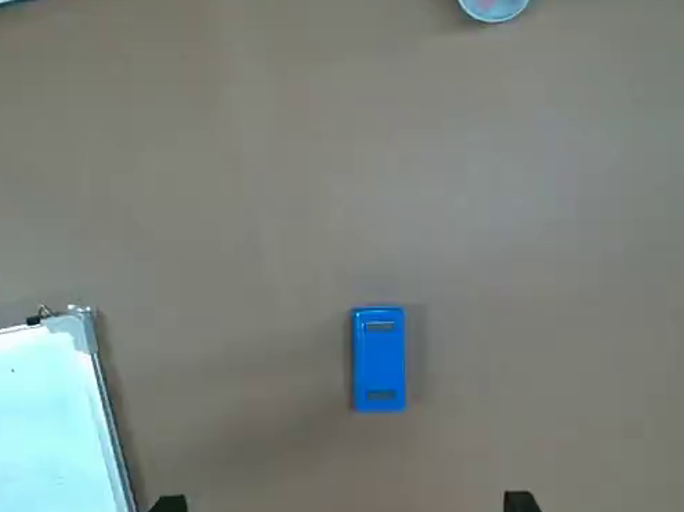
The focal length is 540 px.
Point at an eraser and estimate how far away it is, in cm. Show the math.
Location: (379, 359)
Edge pixels: (377, 307), (377, 411)
Size in the image = 411 - 307 = 104 px
Physical size ~ 11.0 cm
Depth = focal length * physical size / size in the image = 540 * 11.0 / 104 = 57.1 cm
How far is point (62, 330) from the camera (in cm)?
57.5
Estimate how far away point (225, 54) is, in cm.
55.8
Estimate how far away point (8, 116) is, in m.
0.569
